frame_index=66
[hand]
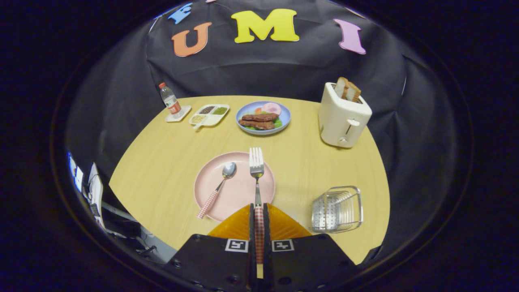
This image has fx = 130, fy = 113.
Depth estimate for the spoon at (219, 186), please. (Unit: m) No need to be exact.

0.30

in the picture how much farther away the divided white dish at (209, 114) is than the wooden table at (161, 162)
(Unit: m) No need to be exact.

0.15

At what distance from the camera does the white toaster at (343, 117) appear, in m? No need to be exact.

0.29

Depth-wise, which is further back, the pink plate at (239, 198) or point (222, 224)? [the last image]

pink plate at (239, 198)

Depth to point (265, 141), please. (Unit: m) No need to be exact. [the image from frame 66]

0.42

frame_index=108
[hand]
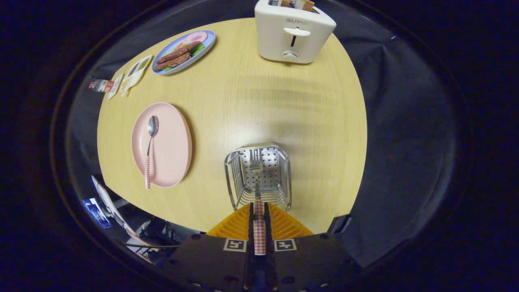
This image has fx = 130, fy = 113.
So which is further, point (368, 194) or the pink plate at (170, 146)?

point (368, 194)

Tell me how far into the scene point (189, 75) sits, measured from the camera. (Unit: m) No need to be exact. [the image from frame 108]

0.23

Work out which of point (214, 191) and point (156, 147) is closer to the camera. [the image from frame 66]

point (214, 191)

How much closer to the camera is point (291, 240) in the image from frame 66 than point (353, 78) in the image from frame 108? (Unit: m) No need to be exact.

0.16

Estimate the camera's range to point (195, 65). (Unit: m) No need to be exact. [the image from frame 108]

0.22

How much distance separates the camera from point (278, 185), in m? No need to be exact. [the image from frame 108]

0.25

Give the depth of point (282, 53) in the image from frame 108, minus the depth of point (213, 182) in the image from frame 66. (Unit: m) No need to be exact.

-0.14

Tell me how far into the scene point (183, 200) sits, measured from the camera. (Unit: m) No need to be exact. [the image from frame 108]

0.26

